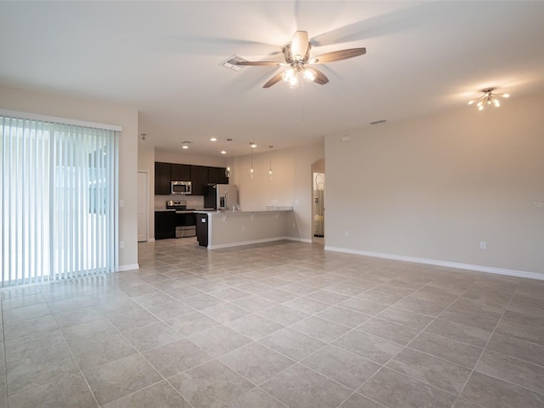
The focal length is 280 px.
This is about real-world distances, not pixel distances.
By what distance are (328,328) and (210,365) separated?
3.79 feet

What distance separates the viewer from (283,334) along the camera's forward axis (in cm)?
250

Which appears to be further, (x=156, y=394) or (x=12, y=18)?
(x=12, y=18)

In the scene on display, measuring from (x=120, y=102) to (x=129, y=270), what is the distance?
2755mm

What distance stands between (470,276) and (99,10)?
226 inches

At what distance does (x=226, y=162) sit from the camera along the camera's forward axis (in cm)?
1052

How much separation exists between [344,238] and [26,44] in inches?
244

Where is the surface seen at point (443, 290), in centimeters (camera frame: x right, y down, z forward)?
(224, 114, 377)

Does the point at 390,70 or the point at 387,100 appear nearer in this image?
the point at 390,70

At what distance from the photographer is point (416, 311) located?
3.06 metres

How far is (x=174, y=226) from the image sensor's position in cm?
879

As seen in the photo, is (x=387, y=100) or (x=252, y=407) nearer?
(x=252, y=407)

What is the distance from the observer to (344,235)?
6.66 meters

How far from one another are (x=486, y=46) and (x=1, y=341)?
17.5ft

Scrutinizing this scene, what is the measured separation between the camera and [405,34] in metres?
2.72

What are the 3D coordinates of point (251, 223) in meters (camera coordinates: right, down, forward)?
(-0.59, 0.55, 7.88)

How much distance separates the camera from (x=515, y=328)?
2698 millimetres

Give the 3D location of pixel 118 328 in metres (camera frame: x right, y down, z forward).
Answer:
(-1.42, 1.15, 2.55)

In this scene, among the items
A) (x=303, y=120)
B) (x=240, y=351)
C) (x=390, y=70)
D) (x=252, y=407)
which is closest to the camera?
(x=252, y=407)

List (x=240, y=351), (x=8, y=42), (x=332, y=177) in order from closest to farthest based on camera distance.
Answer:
(x=240, y=351), (x=8, y=42), (x=332, y=177)

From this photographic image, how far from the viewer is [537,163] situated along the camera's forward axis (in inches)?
173

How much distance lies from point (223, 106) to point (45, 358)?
3.97 metres

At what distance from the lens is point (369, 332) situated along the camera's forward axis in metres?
2.56
